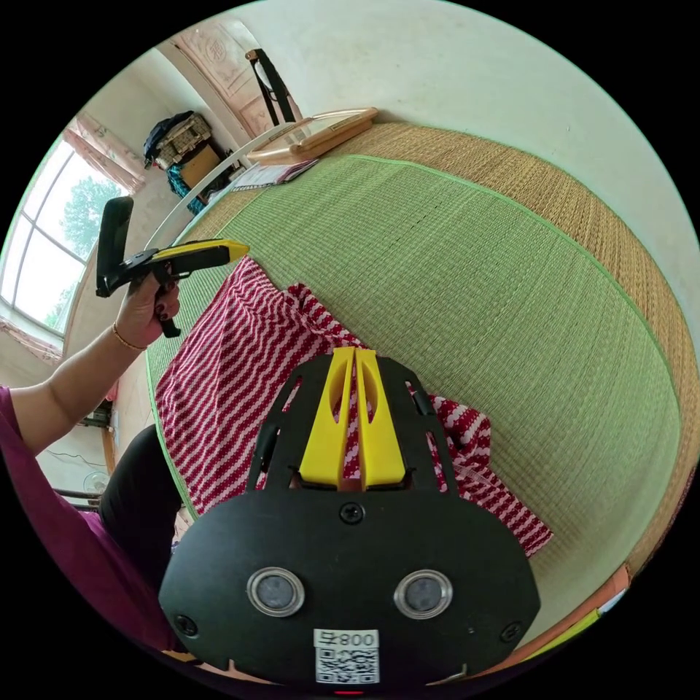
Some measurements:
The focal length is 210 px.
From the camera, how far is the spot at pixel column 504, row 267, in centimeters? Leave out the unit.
23.1
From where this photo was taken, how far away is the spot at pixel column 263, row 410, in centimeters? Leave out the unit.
26.2
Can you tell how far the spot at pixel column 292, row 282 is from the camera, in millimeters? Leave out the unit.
324
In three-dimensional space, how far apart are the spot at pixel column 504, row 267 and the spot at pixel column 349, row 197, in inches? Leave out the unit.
12.9
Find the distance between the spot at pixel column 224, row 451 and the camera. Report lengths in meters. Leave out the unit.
0.258
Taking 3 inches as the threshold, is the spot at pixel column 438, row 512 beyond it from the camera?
no
